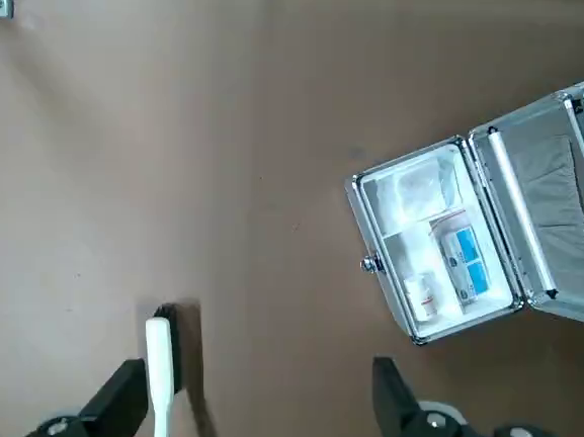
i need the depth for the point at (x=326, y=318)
65.1 centimeters
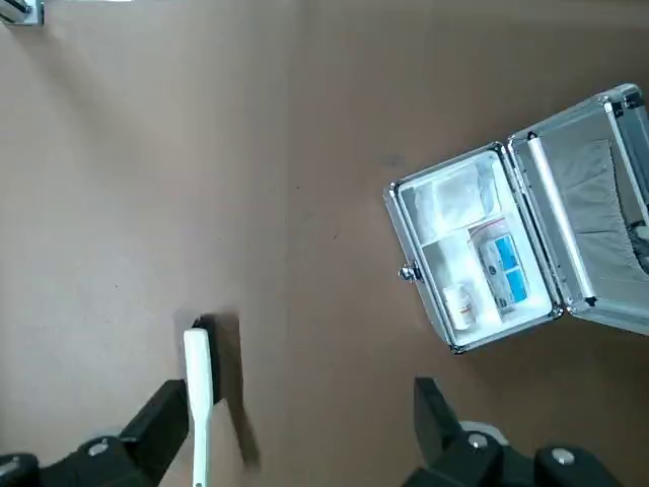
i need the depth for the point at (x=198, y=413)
61.8 centimeters
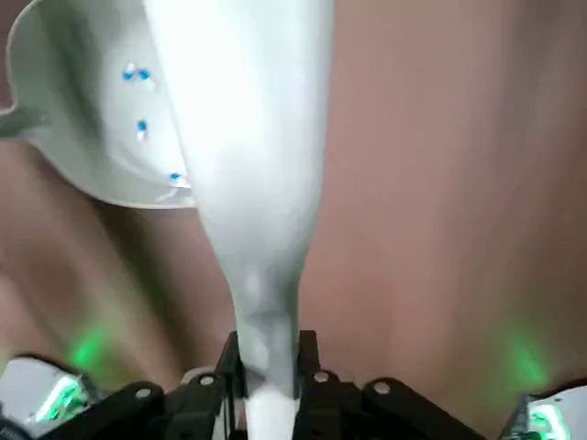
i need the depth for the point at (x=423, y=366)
58.9 centimeters
